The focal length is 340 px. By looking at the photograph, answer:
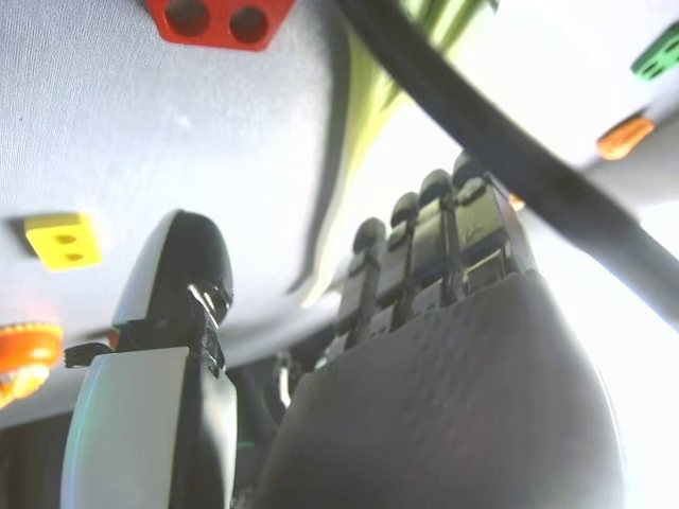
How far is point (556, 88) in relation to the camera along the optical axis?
9.14 inches

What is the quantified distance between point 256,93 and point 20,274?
175 mm

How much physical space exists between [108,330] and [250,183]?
0.23m

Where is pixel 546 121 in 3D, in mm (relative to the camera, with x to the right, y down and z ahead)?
(151, -115, 276)

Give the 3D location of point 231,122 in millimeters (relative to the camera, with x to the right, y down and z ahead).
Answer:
(-57, -64, 155)

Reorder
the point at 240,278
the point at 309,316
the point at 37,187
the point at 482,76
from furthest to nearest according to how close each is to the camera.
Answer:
the point at 309,316 > the point at 240,278 > the point at 482,76 > the point at 37,187

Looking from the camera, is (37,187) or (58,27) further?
(37,187)

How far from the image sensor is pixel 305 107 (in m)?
0.16

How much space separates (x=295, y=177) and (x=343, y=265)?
20.7 cm

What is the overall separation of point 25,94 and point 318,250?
227 millimetres

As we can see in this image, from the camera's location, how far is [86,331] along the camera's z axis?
29.9 centimetres

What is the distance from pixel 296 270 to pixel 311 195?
0.477ft

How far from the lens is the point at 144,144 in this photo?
0.483 ft

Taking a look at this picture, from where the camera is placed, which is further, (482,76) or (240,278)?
(240,278)

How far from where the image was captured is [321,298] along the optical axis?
524 millimetres

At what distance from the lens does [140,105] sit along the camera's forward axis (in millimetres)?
130

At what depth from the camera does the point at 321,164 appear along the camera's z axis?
0.690ft

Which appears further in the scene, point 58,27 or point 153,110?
point 153,110

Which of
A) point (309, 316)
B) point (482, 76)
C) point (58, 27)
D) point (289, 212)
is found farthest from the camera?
point (309, 316)

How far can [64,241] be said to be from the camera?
172mm

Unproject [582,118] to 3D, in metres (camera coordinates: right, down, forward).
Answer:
(0.192, -0.126, 0.294)

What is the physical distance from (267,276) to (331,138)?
19.6 cm

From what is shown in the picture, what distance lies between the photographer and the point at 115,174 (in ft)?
0.51
